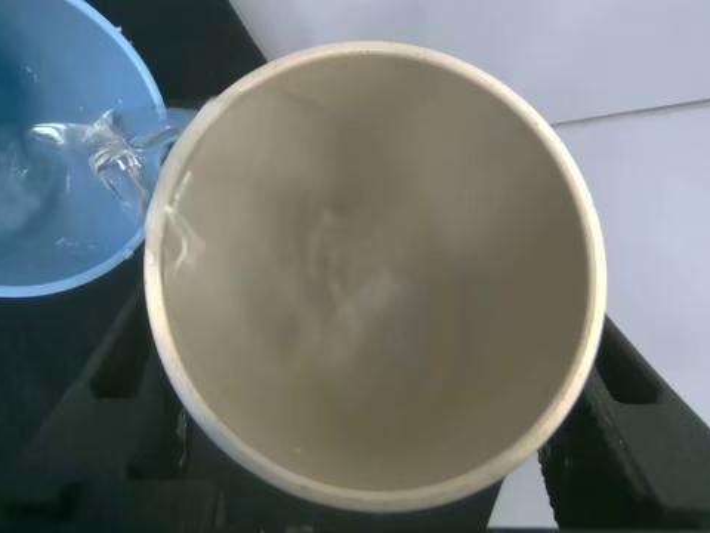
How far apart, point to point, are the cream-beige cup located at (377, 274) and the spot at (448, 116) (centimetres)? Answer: 4.2 cm
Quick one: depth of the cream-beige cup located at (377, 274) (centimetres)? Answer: 12.0 cm
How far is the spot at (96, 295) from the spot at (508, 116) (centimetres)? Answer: 20.3 cm
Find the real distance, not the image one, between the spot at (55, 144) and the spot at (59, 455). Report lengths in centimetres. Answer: 15.8 cm
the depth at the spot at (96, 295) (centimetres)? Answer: 21.9 cm
